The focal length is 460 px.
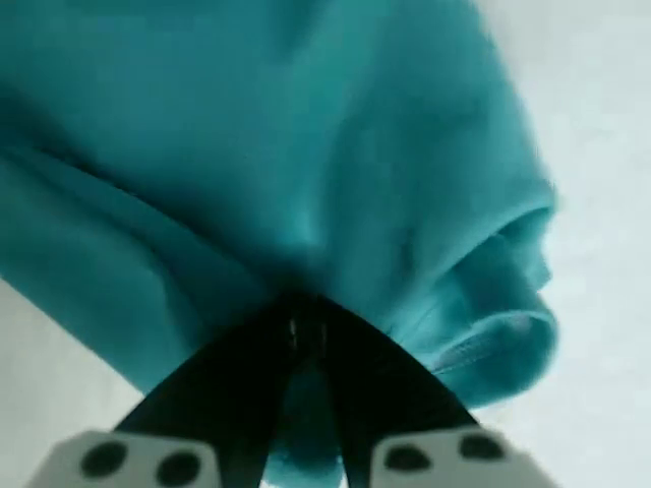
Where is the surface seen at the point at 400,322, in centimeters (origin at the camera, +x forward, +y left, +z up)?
(13.5, -1.9, -2.3)

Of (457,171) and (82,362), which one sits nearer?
(457,171)

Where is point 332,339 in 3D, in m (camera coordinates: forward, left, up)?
(0.114, 0.001, -0.023)

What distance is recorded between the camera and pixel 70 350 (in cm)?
16.1

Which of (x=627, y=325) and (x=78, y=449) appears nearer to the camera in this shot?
(x=78, y=449)

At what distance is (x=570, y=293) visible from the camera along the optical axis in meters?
0.155

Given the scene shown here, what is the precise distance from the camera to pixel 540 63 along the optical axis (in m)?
0.129

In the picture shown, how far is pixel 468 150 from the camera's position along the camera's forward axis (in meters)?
0.126

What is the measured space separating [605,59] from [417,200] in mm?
66

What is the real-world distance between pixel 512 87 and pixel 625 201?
5.3 centimetres

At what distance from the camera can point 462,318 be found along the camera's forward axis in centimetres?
13.4

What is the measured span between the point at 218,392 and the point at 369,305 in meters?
0.054

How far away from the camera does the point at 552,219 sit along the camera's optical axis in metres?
0.145

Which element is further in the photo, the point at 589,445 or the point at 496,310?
the point at 589,445

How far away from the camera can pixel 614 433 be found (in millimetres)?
178

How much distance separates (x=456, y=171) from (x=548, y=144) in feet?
0.109

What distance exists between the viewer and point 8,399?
0.555ft
